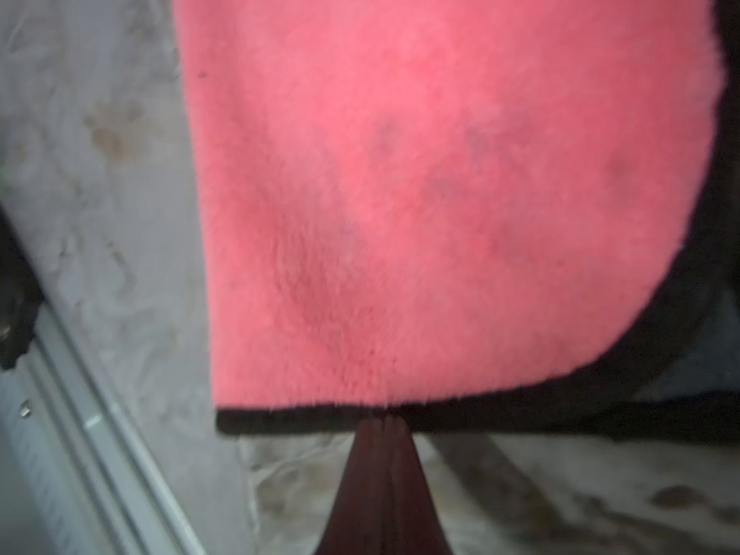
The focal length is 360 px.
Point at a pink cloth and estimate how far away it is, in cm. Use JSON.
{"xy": [455, 79], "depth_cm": 9.4}
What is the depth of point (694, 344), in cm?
7.5
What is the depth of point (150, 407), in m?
0.174
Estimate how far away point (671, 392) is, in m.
0.077
